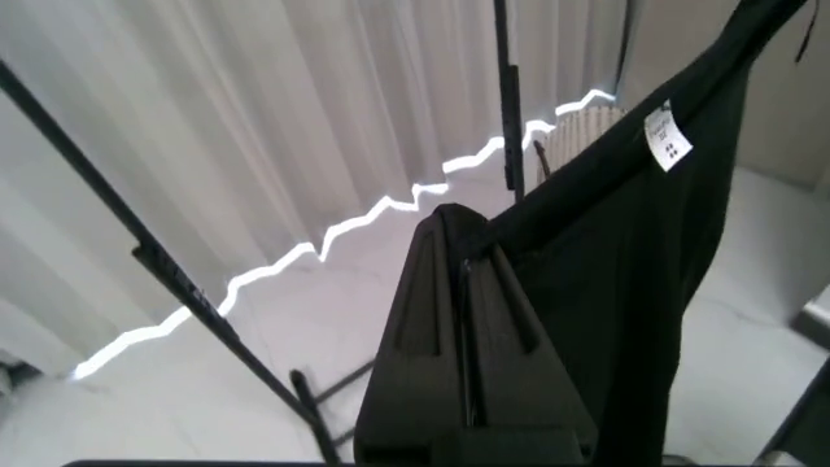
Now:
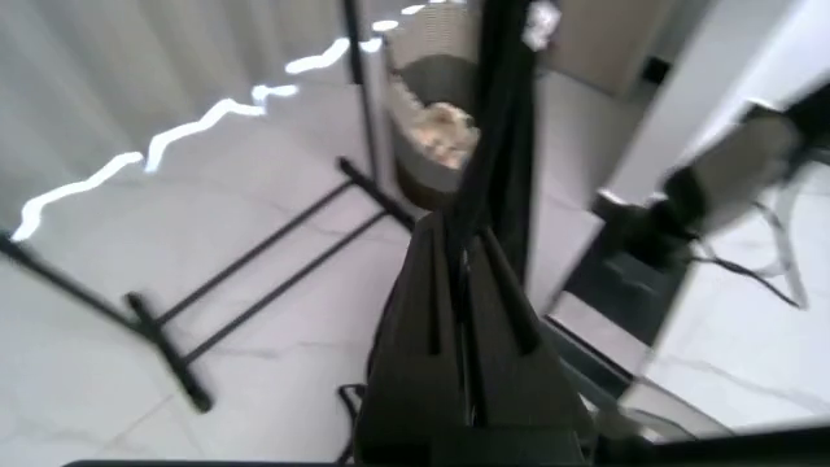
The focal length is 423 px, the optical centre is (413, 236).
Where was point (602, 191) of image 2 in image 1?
[811, 307]
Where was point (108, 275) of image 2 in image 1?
[281, 352]
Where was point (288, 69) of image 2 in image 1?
[442, 168]
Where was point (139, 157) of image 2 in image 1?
[311, 247]
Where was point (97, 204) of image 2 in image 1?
[277, 286]
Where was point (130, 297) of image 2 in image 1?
[293, 375]
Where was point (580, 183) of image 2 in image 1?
[773, 294]
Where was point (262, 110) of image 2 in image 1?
[415, 206]
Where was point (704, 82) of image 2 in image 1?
out of view
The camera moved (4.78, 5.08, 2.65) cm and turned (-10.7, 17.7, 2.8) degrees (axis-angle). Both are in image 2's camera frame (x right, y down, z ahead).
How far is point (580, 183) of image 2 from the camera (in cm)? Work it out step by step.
In image 1: (773, 294)
Lens distortion: small
Corrected for the turn = (773, 294) rotated by (10.7, -17.7, -2.8) degrees = (589, 199)
Shift in y = 199 − 183 = 16 px
Pixels from centre = 199 − 236 = -37 px
Depth = (focal length × move down − pixels from centre × move ahead) / shift = (423 × 5.08 − (-37) × 2.65) / 16 = (2148.84 − (-98.05)) / 16 = 2246.89 / 16 = 140.4 cm
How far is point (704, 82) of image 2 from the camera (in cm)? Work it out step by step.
In image 1: out of view, so can't triangulate
Estimated depth ≈ 89.9 cm
